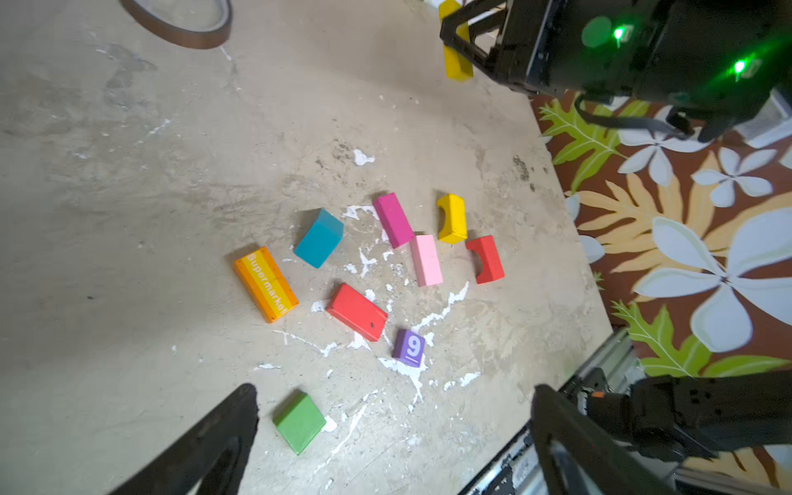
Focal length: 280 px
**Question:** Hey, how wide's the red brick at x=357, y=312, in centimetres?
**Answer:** 3cm

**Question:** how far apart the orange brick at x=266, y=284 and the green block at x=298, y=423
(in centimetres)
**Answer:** 11cm

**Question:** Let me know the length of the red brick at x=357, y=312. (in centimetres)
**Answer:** 6cm

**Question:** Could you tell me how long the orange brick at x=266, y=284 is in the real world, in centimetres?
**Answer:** 6cm

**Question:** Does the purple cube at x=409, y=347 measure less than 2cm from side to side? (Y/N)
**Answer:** N

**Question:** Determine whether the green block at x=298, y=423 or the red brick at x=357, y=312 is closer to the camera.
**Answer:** the green block

